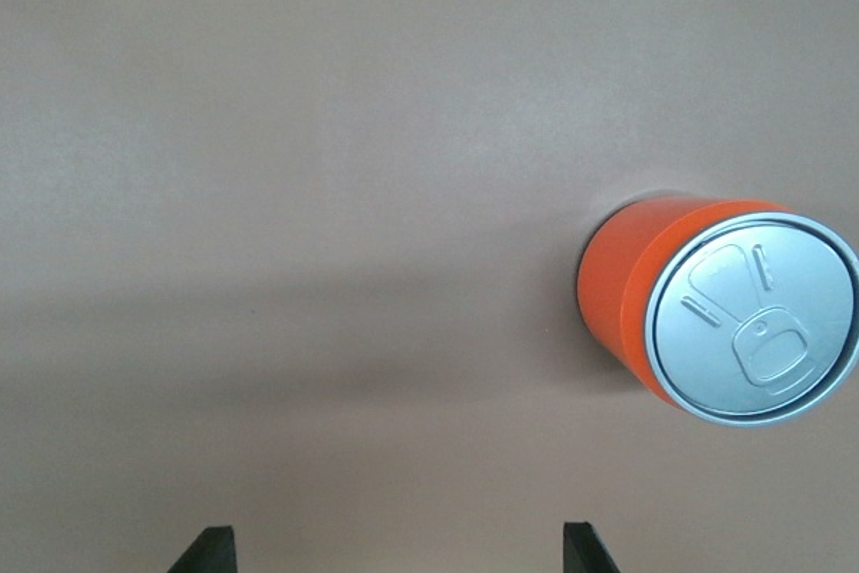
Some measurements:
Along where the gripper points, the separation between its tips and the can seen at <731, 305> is 25 centimetres.
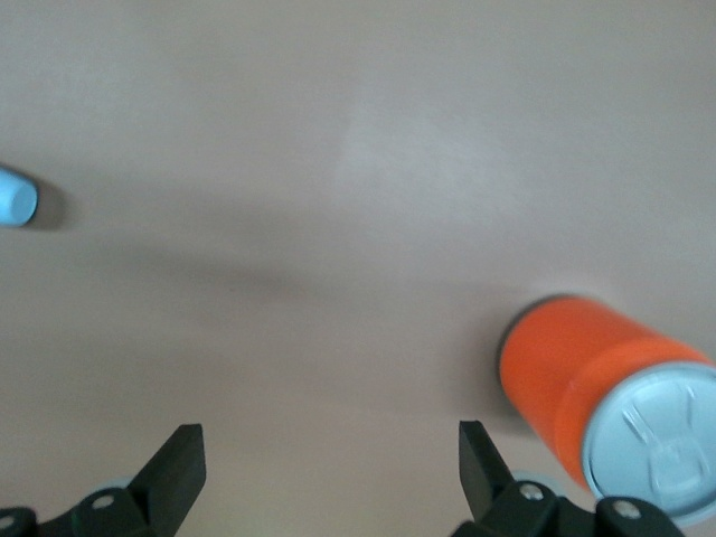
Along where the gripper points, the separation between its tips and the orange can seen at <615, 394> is 20 centimetres.
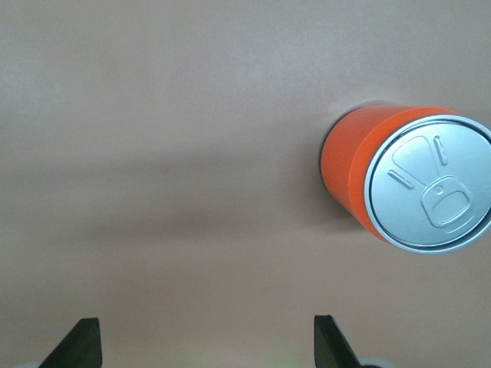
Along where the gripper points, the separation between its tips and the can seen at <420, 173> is 25 centimetres.
